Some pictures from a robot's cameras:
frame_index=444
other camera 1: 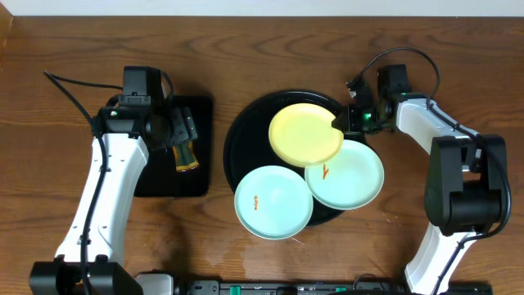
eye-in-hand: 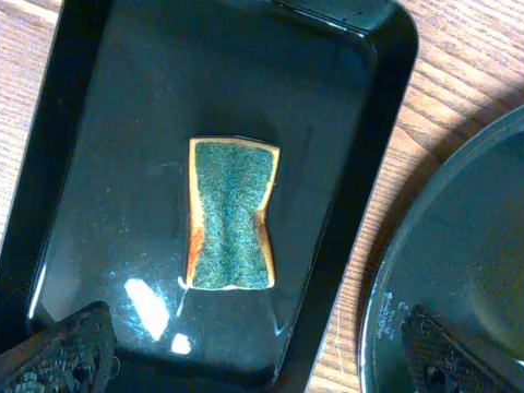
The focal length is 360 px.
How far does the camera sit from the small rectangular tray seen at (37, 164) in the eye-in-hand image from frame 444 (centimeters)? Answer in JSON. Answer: {"answer_cm": 19}
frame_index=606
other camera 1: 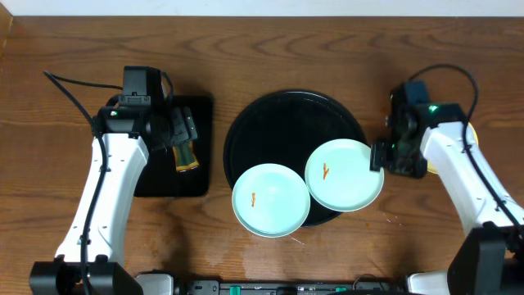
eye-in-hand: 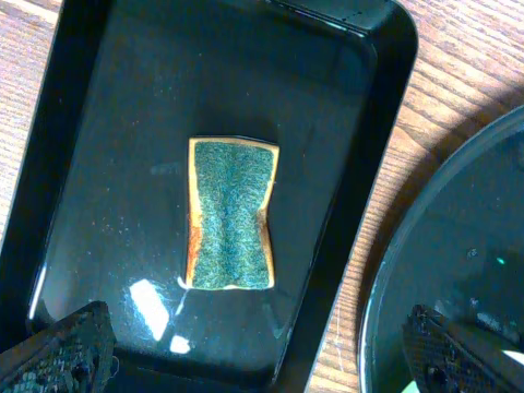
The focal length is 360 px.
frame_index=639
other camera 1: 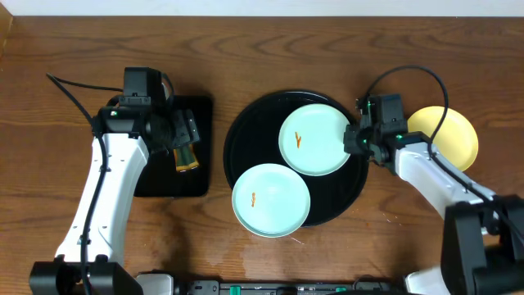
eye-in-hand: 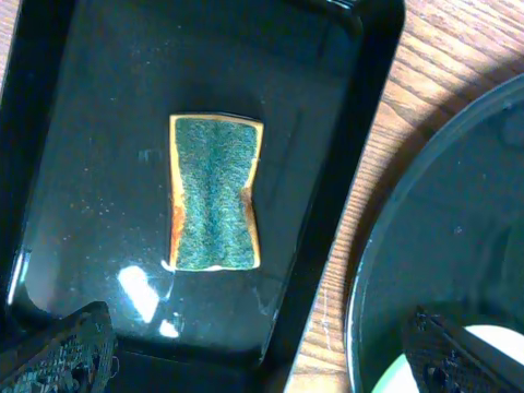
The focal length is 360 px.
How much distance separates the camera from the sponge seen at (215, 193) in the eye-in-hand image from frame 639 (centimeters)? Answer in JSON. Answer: {"answer_cm": 21}
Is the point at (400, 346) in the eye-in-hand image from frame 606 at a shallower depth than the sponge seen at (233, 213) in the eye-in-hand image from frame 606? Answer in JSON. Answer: {"answer": false}
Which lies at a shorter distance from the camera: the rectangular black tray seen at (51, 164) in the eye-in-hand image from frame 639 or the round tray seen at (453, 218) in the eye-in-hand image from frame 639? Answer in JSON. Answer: {"answer": "rectangular black tray"}
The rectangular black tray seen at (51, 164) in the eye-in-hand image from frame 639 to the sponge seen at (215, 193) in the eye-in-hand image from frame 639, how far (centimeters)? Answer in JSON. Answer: {"answer_cm": 10}
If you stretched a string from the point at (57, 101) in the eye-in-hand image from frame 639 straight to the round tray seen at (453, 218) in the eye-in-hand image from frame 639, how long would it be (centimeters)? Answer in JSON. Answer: {"answer_cm": 27}
